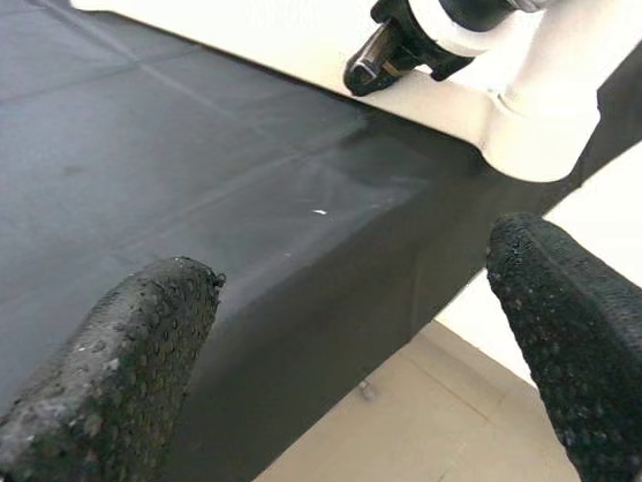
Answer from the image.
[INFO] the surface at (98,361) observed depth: 6.2 centimetres
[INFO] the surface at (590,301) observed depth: 6.9 centimetres
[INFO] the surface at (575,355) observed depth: 7.1 centimetres
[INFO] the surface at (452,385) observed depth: 85.1 centimetres
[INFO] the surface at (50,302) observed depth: 18.1 centimetres
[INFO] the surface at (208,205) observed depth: 22.6 centimetres
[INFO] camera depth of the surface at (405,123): 29.5 centimetres
